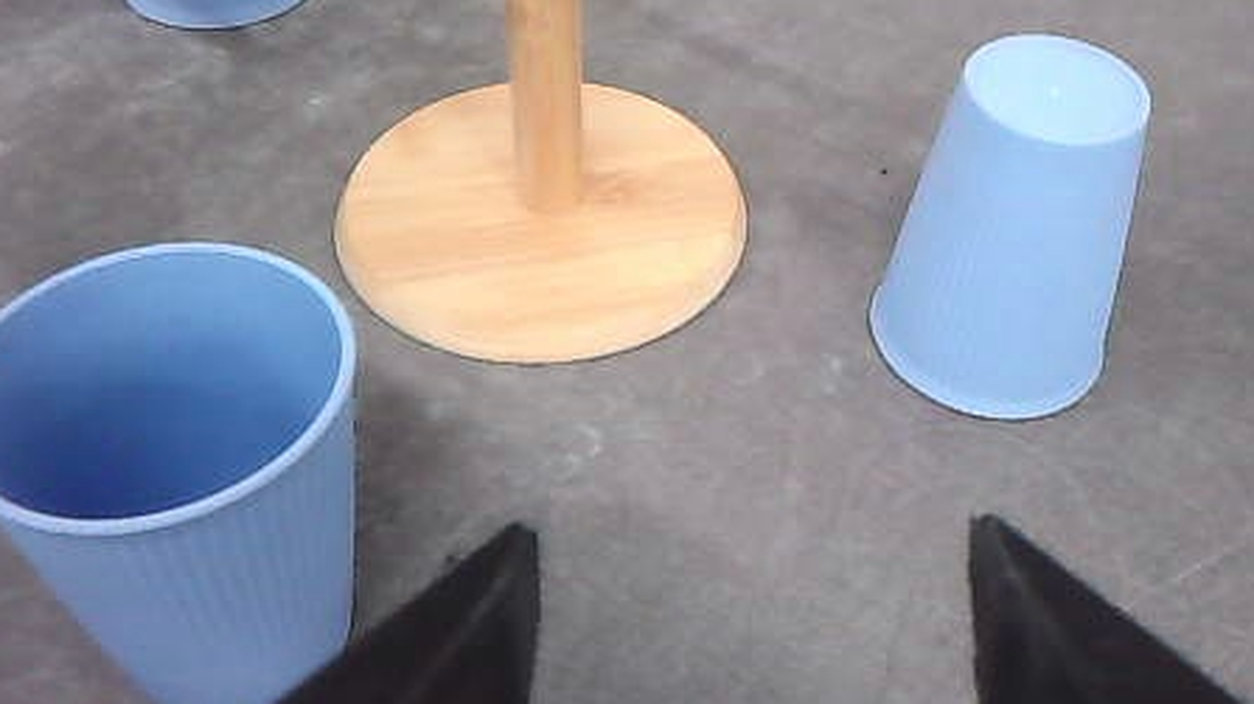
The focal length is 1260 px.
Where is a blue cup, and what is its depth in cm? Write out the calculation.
Pixel: (147, 419)
Endpoints: (49, 282), (349, 619)
Size in pixels = √((349 − 49)² + (619 − 282)²) = 451 px
Actual size ≈ 11.4 cm
Distance = focal length × actual size / size in pixels = 1260 × 11.4 / 451 = 31.8 cm
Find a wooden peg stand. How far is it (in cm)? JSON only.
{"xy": [540, 220], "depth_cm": 46.1}
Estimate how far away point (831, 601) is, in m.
0.371
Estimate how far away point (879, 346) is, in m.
0.444
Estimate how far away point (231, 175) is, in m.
0.488
